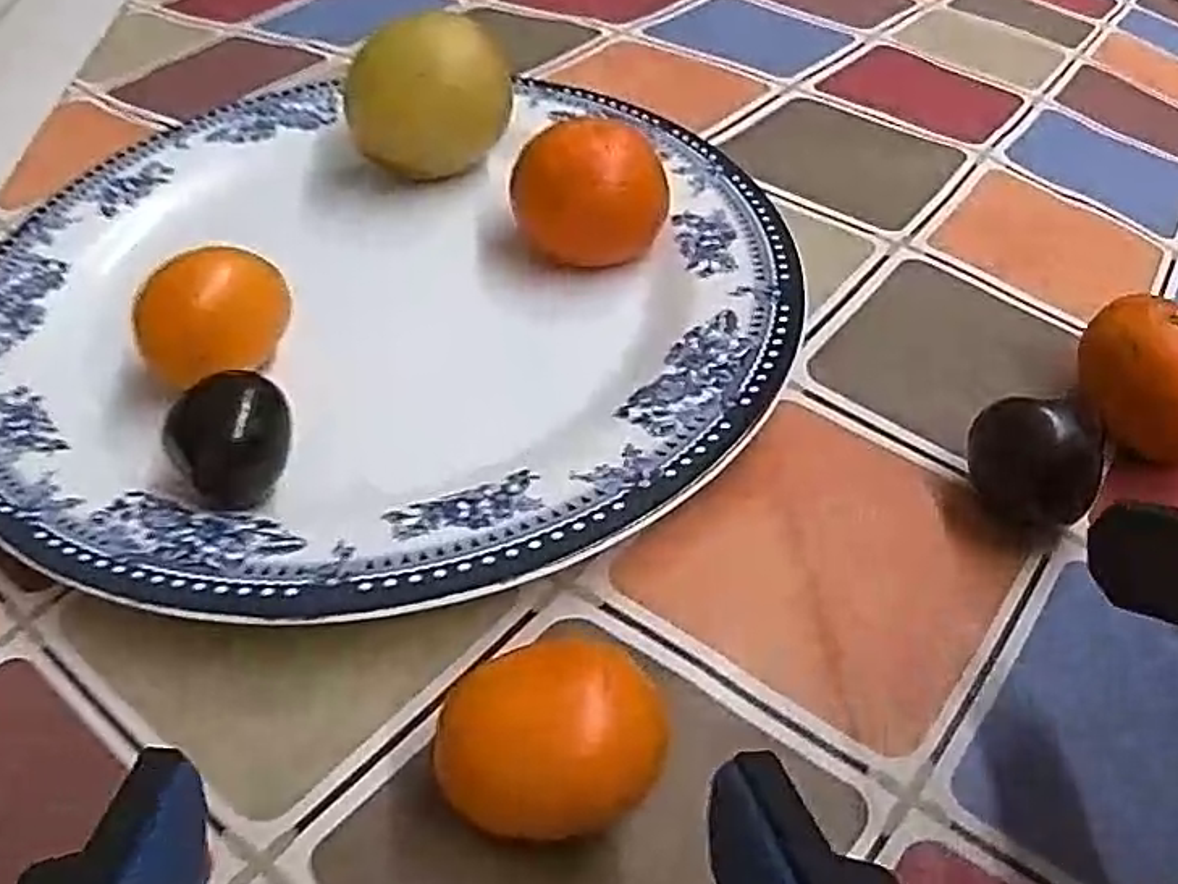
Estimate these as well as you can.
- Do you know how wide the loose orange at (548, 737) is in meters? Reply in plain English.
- Measured across, the loose orange at (548, 737) comes to 0.037 meters.
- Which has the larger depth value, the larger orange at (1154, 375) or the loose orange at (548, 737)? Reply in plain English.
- Out of the larger orange at (1154, 375) and the loose orange at (548, 737), the one further from the camera is the larger orange.
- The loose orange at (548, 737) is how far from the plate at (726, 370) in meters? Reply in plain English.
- Going straight from the plate to the loose orange at (548, 737) covers 0.100 meters.
